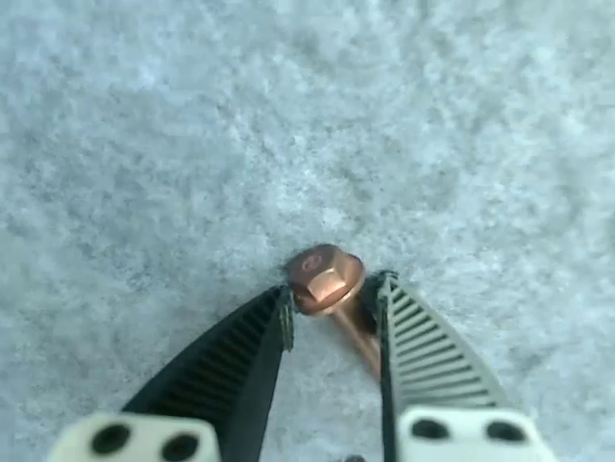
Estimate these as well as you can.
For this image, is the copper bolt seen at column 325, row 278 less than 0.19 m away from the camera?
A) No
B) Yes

B) Yes

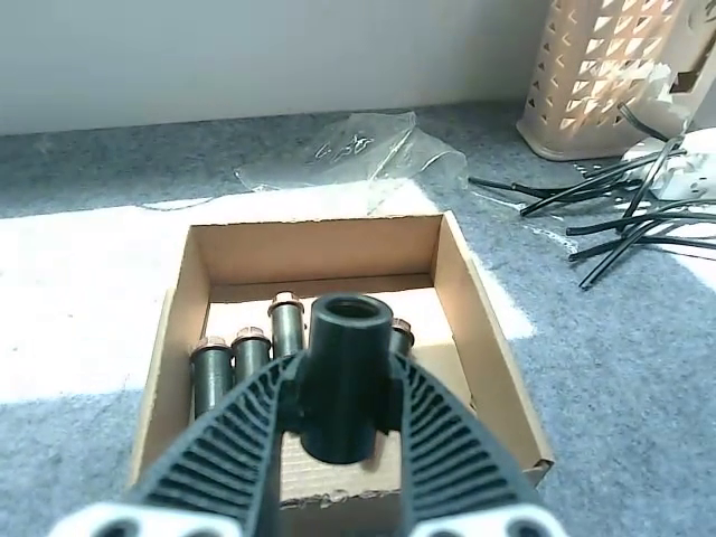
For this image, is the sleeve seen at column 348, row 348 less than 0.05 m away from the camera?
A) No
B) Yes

A) No

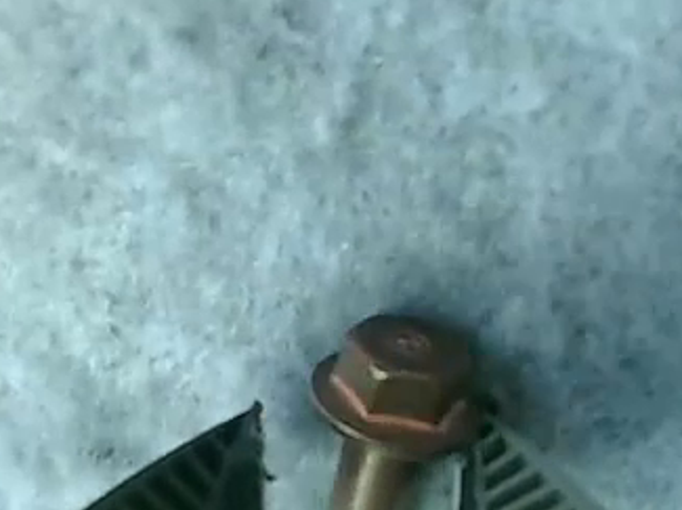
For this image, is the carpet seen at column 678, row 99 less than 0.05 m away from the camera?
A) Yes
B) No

B) No

